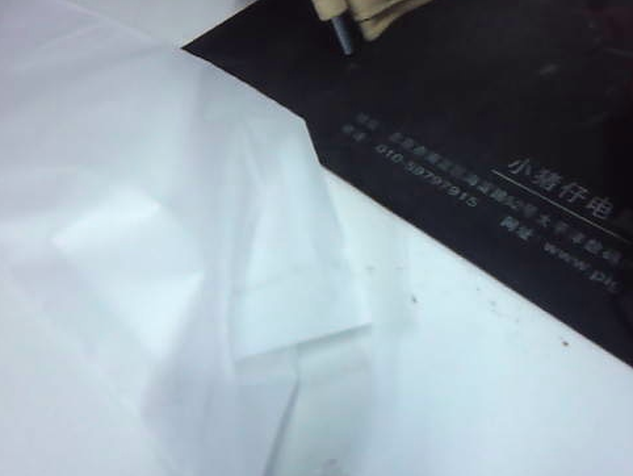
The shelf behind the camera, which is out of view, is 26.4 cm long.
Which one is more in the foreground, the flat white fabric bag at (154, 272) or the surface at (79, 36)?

The flat white fabric bag at (154, 272).

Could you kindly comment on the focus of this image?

The image looks soft and somewhat blurry, so the small details are hard to make out.

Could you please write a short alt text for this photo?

A thin, folded, whitish sheet-like item lies on a pale surface beside a dark mat with printed text.

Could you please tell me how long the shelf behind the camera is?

26.4 cm

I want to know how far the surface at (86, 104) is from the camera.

About 0.262 m.

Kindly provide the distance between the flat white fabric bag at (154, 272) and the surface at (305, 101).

About 0.090 m.

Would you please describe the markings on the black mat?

It has light-coloured printed Chinese characters and numbers, with a thin line under the larger characters.

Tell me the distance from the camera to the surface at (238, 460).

About 0.155 m.

